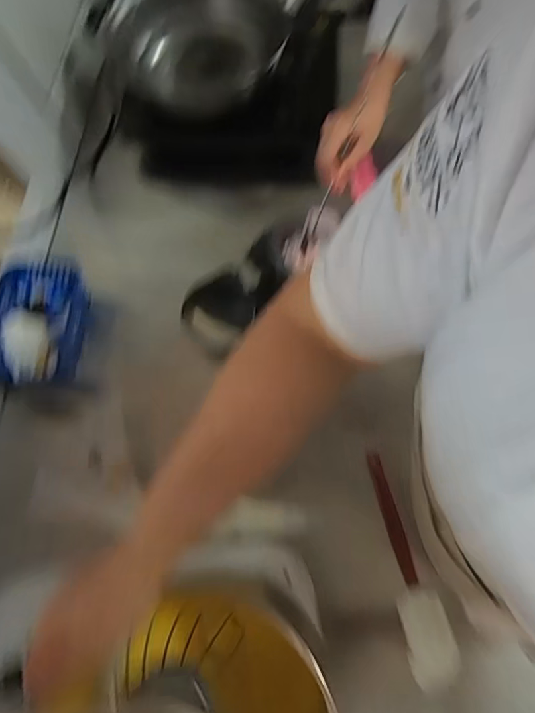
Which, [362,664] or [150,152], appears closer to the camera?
[362,664]

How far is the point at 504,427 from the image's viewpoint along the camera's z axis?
0.676 feet

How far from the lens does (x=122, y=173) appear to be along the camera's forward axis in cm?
79.8

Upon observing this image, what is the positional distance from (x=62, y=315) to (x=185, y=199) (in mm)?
339

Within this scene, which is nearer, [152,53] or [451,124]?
[451,124]

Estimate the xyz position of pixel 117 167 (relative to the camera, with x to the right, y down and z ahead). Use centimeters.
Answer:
(-25.6, -34.0, 78.6)

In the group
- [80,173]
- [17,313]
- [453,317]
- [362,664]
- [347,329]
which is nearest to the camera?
[453,317]

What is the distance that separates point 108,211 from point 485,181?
813mm

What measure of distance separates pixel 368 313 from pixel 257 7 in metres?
0.69

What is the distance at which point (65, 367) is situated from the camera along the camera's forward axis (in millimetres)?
664

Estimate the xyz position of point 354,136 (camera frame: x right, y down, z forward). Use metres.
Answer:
(0.111, -0.275, 0.522)

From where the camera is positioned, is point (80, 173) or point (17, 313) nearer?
point (17, 313)

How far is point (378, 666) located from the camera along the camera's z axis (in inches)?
17.19

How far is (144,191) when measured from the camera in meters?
0.83

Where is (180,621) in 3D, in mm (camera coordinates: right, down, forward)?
(-69, 219, 390)

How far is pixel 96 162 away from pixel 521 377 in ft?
2.60

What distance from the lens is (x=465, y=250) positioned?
20.0 centimetres

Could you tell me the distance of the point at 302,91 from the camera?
0.65 metres

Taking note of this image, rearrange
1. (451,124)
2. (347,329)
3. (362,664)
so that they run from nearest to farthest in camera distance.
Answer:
(451,124), (347,329), (362,664)

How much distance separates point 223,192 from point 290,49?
280mm

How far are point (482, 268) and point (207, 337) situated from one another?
0.47m

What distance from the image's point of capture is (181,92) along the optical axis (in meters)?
0.66

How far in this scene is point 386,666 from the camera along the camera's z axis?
1.429ft
